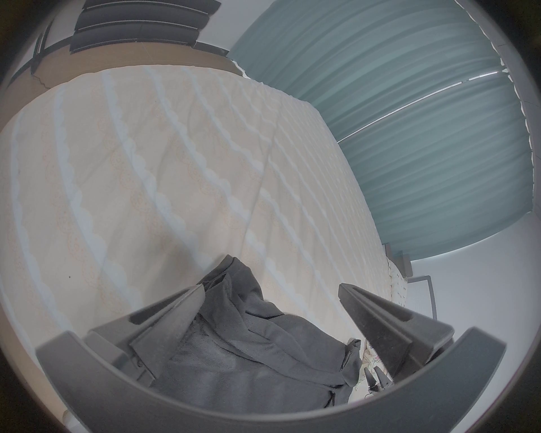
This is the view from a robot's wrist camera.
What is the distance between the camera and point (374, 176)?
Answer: 123.6 centimetres
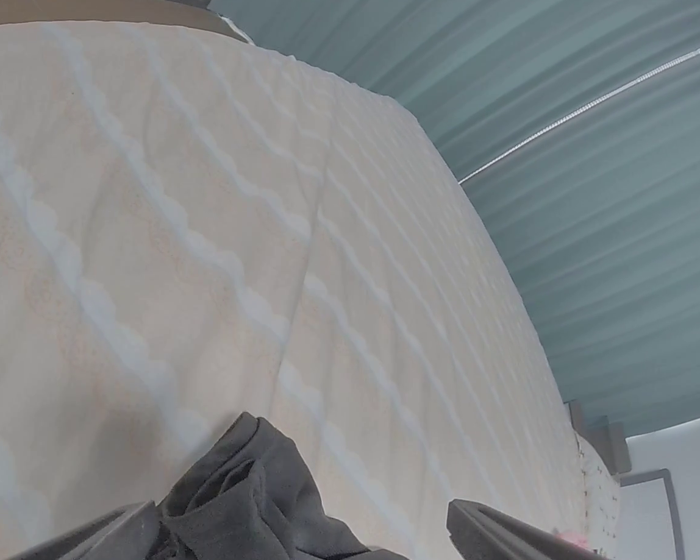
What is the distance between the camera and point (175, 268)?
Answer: 16.7 centimetres
